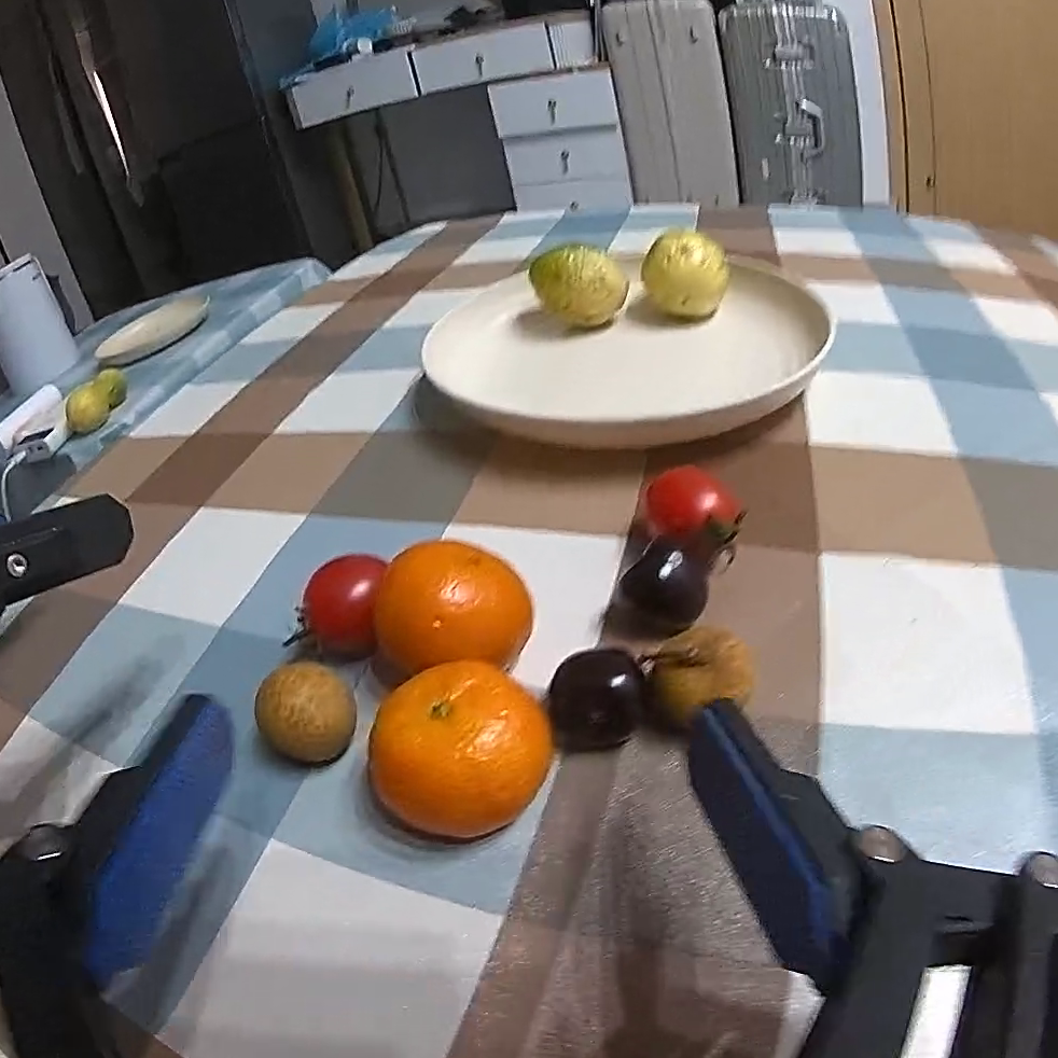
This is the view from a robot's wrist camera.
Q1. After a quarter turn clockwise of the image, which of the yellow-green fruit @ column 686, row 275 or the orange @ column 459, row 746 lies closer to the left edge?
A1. the orange

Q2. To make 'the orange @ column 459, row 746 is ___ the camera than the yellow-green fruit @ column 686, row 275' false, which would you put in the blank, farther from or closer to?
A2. farther from

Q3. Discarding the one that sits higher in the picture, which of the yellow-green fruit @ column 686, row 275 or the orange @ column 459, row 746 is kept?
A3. the orange

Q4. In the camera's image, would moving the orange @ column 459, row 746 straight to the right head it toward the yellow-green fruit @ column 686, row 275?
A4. yes

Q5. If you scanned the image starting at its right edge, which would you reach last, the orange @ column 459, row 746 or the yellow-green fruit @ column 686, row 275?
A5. the orange

